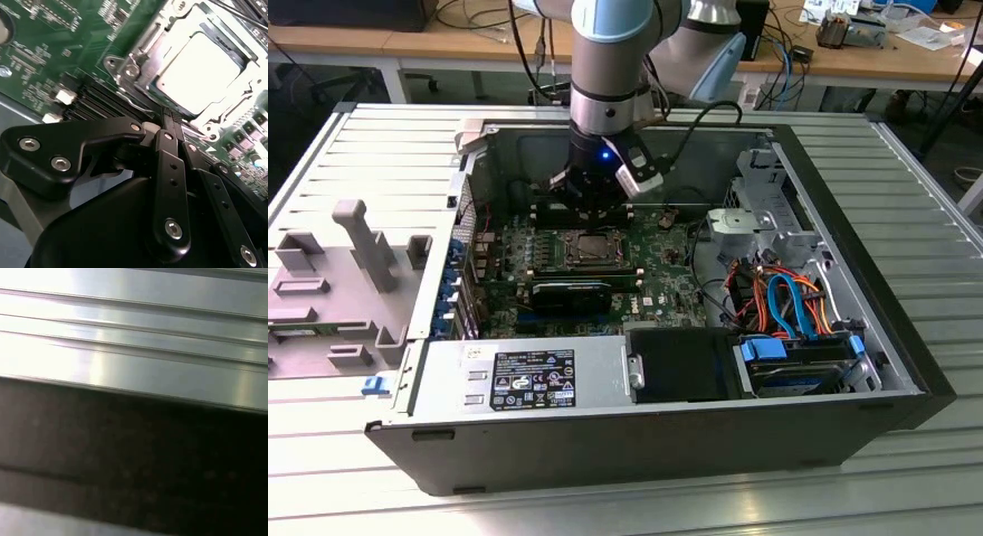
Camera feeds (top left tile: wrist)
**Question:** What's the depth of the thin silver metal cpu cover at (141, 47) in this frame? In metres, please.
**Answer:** From the lens, the thin silver metal cpu cover at (141, 47) is about 0.130 meters away.

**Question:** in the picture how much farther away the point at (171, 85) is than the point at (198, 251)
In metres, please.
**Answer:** Subtracting the depth of the point at (198, 251) from that of the point at (171, 85) gives 0.072 meters.

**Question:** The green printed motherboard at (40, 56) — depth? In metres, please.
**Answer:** In camera coordinates, the green printed motherboard at (40, 56) has a depth of 0.141 meters.

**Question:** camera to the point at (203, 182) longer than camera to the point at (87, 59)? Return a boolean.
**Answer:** false

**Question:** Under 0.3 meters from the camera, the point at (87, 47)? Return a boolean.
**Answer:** true

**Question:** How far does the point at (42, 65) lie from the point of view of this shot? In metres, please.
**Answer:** The camera sees the point at (42, 65) at a depth of 0.144 meters.

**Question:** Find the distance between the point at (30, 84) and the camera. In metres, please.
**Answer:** Relative to the camera, the point at (30, 84) sits at a depth of 0.152 meters.

